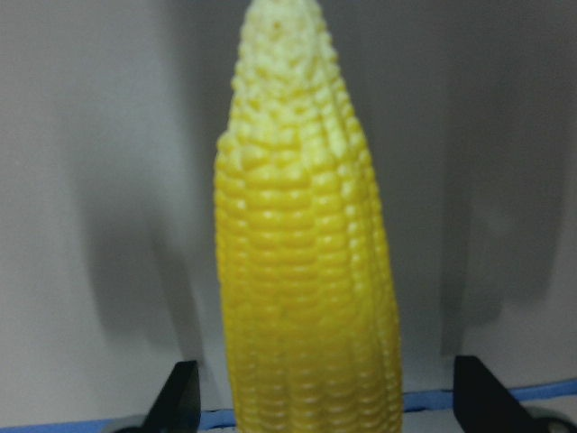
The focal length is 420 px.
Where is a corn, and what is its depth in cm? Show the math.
Location: (309, 306)
Opposite edges: (216, 227), (380, 210)
Size in pixels = √((380 − 216)² + (227 − 210)²) = 165 px
Actual size ≈ 3.9 cm
Depth = focal length × actual size ÷ size in pixels = 420 × 3.9 ÷ 165 = 9.9 cm
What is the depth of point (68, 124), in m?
0.121
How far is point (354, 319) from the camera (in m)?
0.094
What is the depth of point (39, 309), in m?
0.144
